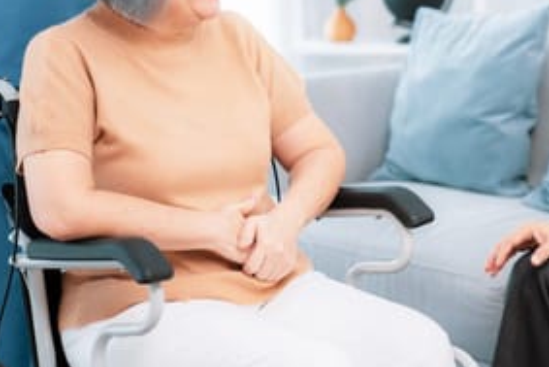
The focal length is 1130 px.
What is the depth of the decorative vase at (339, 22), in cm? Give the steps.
Opposite edges: (341, 6), (341, 42)
Actual size ≈ 12.6 cm
Size in the image = 42 − 6 = 36 px
Depth = focal length × actual size / size in the image = 1130 × 12.6 / 36 = 395.5 cm
